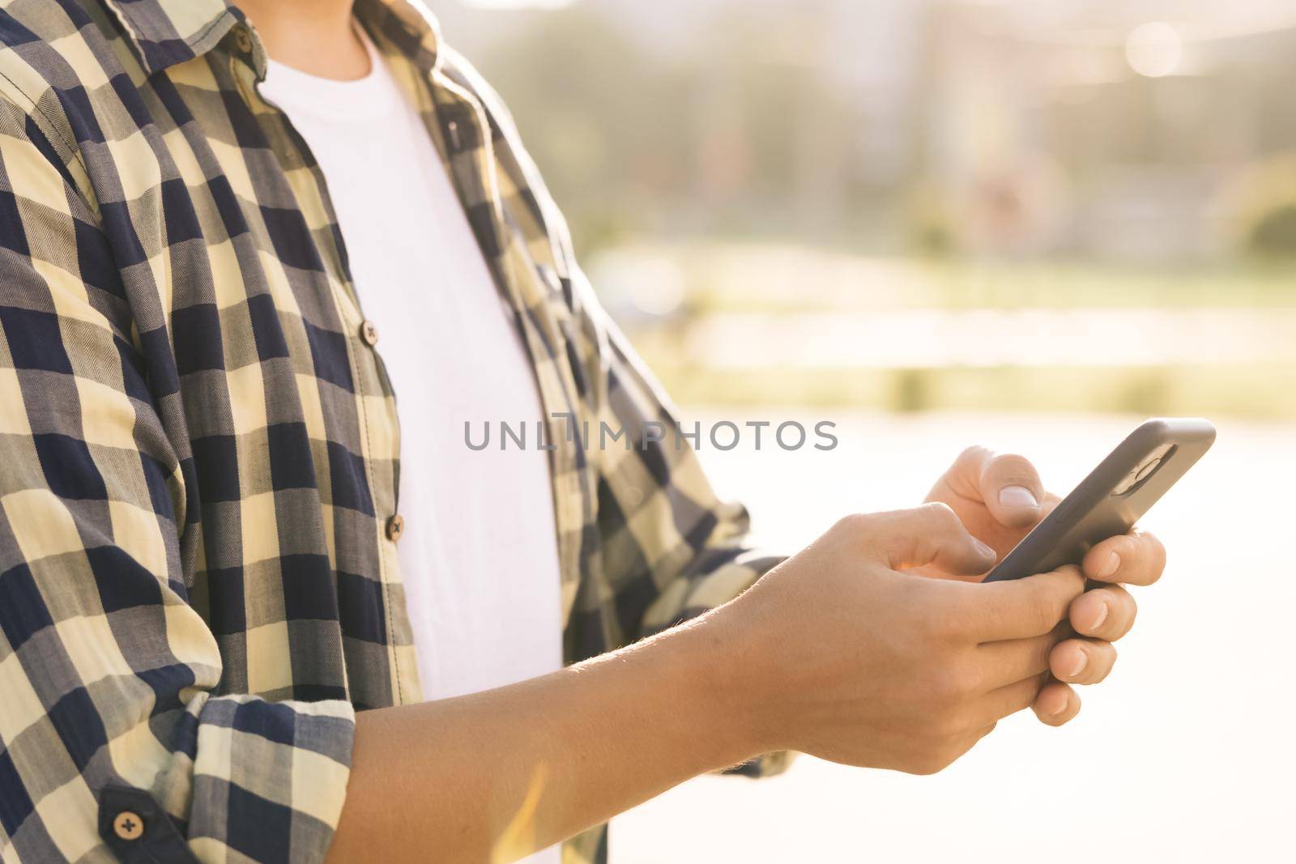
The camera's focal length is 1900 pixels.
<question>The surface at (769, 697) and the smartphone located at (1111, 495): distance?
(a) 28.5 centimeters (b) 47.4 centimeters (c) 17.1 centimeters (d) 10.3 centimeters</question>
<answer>c</answer>
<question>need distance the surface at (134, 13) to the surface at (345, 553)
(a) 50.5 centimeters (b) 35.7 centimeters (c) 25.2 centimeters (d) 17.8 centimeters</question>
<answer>c</answer>
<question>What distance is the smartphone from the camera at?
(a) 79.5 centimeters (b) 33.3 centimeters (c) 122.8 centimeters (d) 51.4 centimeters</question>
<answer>a</answer>
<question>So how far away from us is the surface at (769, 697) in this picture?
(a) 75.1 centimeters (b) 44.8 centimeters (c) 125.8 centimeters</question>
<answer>a</answer>
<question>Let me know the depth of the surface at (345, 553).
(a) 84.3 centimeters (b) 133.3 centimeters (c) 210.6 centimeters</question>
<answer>a</answer>
